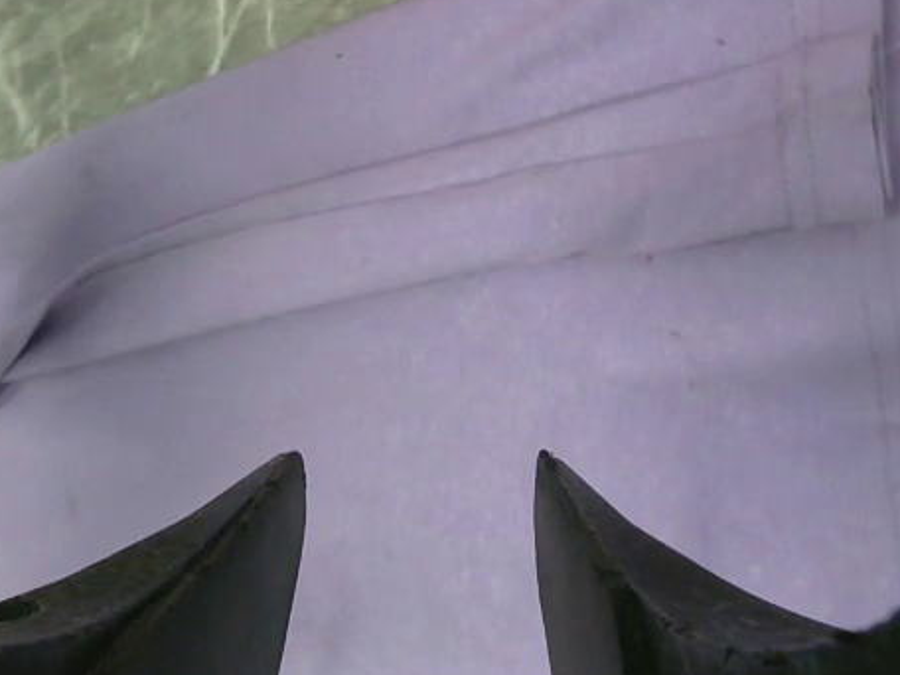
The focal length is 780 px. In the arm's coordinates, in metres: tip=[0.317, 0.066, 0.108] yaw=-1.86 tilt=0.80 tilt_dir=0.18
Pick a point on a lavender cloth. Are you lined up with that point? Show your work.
Lavender cloth: at (597, 204)
Going straight down, the gripper lands at: (565, 386)
Offset right in the picture ≈ 0.008 m
Offset up in the picture ≈ 0.054 m
Picture right, in the arm's axes = (cos(yaw), sin(yaw)) = (cos(-1.86), sin(-1.86)) = (-0.285, -0.958)
Picture up, in the arm's axes = (-sin(yaw), cos(yaw)) = (0.958, -0.285)
Move = offset right × picture right + offset up × picture up = 0.008 × (-0.285, -0.958) + 0.054 × (0.958, -0.285) = (0.049, -0.023) m
New position = tip + move = (0.317, 0.066) + (0.049, -0.023) = (0.366, 0.043) m
Length of the move = √(0.049² + (-0.023)²) = 0.054 m
Lined up (within 0.02 m)? 0.054 ≥ 0.02, so no
